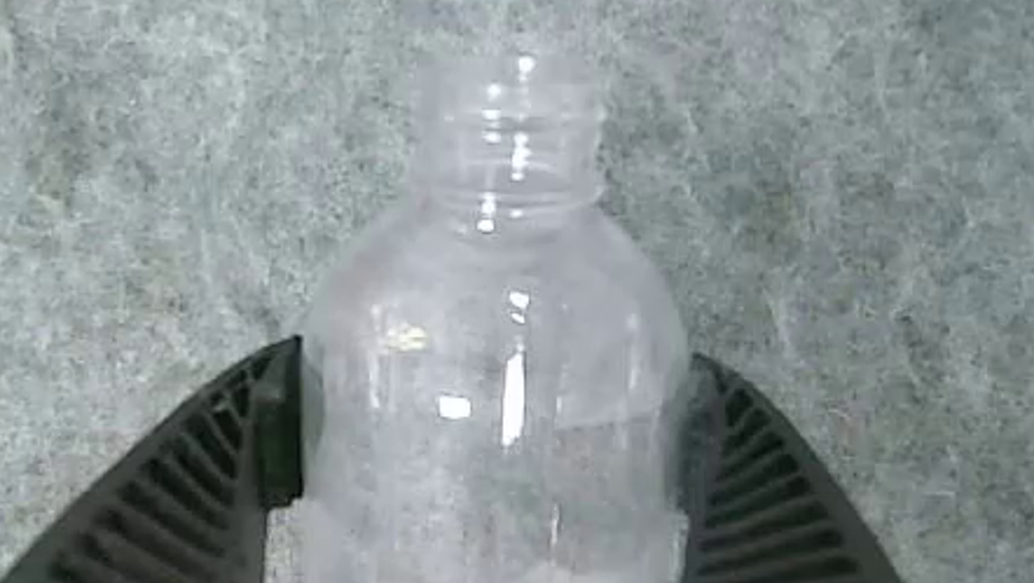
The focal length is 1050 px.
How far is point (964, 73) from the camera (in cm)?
18.4
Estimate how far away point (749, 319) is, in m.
0.179
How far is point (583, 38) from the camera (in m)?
0.186
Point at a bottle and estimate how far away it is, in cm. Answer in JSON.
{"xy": [499, 352], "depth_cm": 11.7}
